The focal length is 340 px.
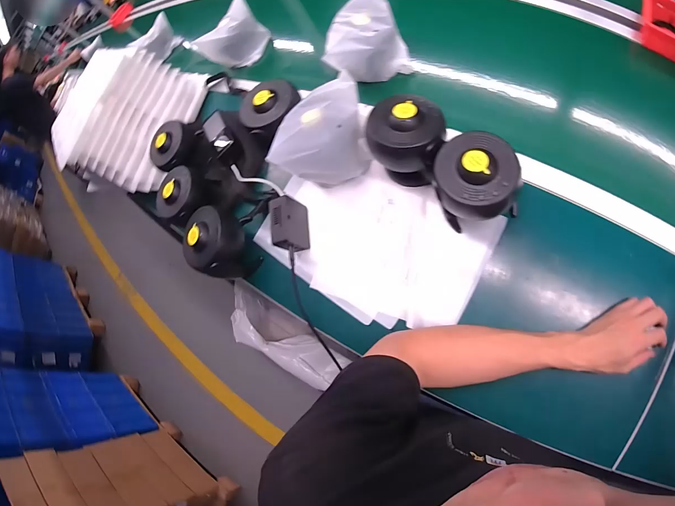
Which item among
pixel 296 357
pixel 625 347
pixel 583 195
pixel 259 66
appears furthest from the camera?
pixel 296 357

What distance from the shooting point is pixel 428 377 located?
38.6 cm

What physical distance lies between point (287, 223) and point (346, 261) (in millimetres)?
110

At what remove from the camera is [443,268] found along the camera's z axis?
0.478 metres

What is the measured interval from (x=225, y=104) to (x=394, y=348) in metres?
0.732

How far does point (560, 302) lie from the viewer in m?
0.399

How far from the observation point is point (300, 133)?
459 millimetres

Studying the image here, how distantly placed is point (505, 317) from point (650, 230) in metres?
0.266

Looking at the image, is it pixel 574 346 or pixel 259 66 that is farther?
pixel 259 66

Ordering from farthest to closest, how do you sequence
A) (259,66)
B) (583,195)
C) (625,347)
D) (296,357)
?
(296,357), (259,66), (583,195), (625,347)

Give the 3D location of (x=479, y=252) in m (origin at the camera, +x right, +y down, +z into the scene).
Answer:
(0.203, -0.001, 0.459)

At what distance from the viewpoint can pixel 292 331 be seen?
1204 millimetres

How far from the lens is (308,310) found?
21.80 inches

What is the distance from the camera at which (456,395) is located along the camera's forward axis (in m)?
0.415

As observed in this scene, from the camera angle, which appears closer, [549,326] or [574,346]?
[574,346]

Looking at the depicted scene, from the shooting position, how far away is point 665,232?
332mm

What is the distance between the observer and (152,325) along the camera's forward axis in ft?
5.710

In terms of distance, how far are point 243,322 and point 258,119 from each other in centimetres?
75.8

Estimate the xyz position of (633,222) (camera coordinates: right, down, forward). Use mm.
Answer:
(421, -47, 354)

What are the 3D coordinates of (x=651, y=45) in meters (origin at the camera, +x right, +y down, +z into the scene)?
(0.609, -0.448, 0.373)

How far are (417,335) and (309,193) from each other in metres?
0.318

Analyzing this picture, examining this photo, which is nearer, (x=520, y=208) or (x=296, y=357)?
(x=520, y=208)

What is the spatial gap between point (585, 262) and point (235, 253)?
0.556m
